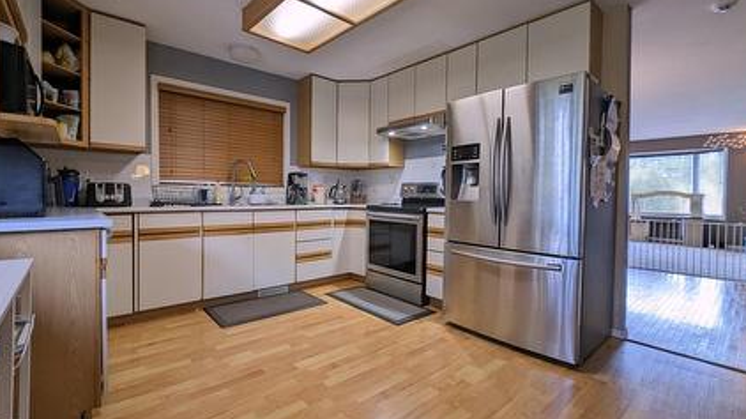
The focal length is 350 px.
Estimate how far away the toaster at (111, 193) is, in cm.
264.8
